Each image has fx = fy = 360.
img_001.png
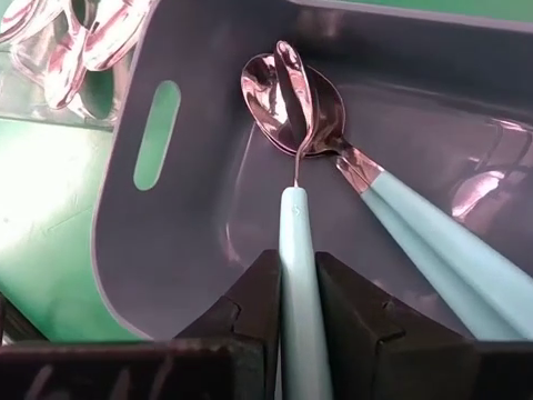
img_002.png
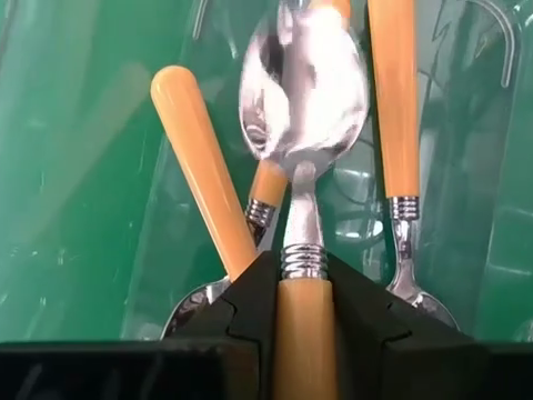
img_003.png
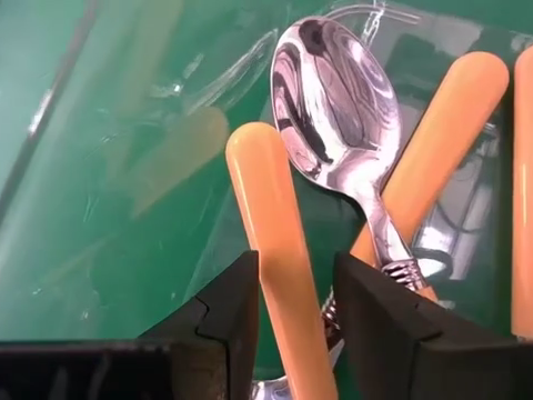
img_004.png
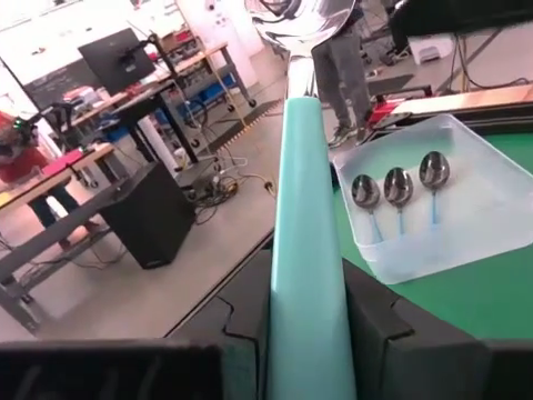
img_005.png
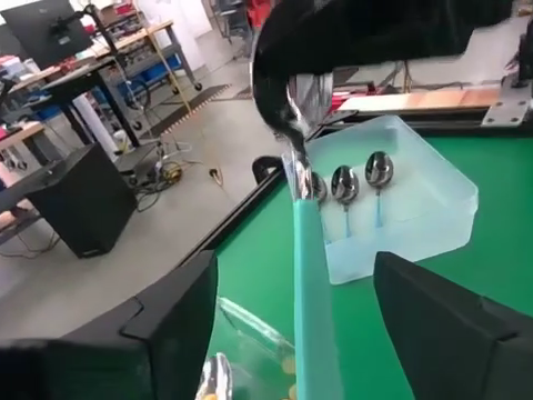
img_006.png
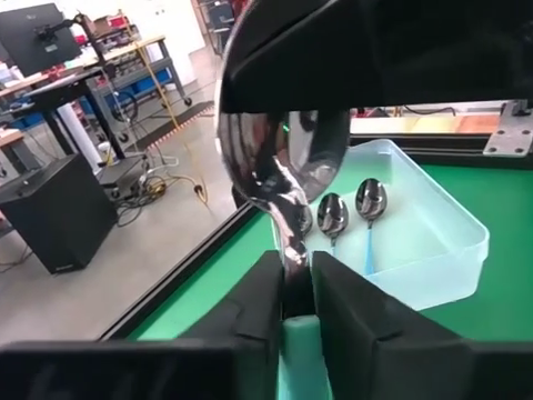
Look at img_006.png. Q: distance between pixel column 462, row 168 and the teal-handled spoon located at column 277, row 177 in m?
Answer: Roughly 0.506 m in a straight line.
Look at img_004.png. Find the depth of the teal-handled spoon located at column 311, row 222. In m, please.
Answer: Its depth is about 0.093 m.
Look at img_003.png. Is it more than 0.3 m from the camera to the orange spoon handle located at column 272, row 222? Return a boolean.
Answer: False
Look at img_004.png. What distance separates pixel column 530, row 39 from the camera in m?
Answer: The camera is 3.174 m from pixel column 530, row 39.
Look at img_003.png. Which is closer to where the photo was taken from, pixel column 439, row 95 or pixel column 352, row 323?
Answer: Pixel column 352, row 323, it seems.
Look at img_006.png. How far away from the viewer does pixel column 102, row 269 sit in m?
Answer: Estimated at 2.394 m.
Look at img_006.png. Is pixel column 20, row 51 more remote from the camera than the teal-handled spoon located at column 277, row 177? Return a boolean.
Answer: True
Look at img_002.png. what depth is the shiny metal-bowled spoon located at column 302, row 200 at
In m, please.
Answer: About 0.098 m from the camera.
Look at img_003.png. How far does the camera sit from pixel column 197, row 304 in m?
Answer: Roughly 0.070 m.
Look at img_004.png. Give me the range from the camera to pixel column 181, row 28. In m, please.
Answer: Around 5.254 m.
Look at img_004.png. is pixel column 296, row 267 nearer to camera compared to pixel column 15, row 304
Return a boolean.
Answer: True
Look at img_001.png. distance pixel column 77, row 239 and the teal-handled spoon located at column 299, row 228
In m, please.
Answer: It's about 0.214 m.
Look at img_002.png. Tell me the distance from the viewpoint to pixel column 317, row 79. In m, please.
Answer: About 0.103 m.
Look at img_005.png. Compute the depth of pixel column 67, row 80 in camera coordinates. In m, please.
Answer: Pixel column 67, row 80 sits about 3.219 m away.
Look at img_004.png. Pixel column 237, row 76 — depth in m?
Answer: Pixel column 237, row 76 sits about 5.477 m away.
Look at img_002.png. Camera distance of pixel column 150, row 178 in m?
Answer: It's roughly 0.166 m from the lens.
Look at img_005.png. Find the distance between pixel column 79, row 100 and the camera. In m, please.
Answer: 3.476 m from the camera.
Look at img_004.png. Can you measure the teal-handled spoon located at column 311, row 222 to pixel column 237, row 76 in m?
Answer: roughly 5.721 m
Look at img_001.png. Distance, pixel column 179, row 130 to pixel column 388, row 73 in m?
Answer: Somewhere around 0.101 m.
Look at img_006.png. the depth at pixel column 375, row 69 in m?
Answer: Maybe 0.084 m.
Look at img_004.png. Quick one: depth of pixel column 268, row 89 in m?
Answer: About 5.932 m from the camera.
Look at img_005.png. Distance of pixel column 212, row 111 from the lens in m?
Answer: Pixel column 212, row 111 sits about 4.584 m away.
